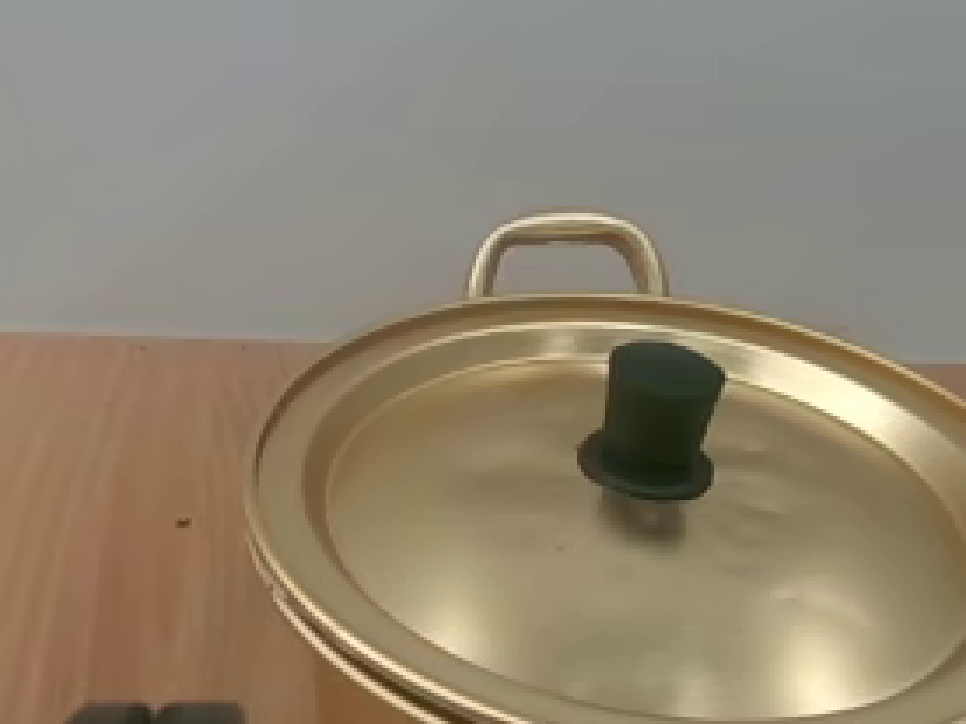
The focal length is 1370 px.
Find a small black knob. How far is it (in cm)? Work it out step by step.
Position in the image: (652, 414)
Edge pixels: (634, 498), (682, 348)
Apparent size = √((682 - 634)² + (498 - 348)²) = 157 px
Real size ≈ 3.2 cm
Depth = focal length × real size / apparent size = 1370 × 3.2 / 157 = 27.9 cm
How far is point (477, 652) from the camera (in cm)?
24.7
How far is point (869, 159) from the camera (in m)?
0.457
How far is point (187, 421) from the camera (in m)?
0.448
